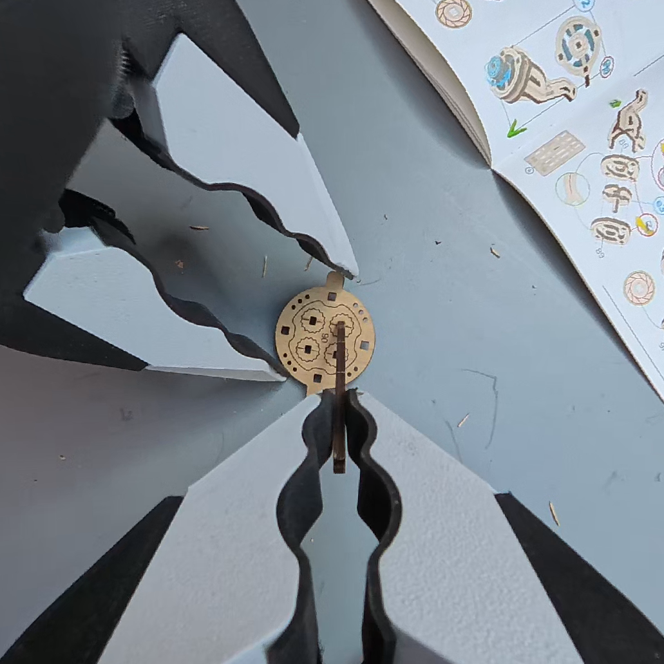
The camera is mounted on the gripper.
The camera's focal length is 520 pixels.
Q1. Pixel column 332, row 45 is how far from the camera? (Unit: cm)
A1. Pixel column 332, row 45 sits about 26cm away.

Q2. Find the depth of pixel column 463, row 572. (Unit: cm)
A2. Estimated at 7cm.

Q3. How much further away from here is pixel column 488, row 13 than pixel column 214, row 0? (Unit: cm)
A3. Something like 11cm.

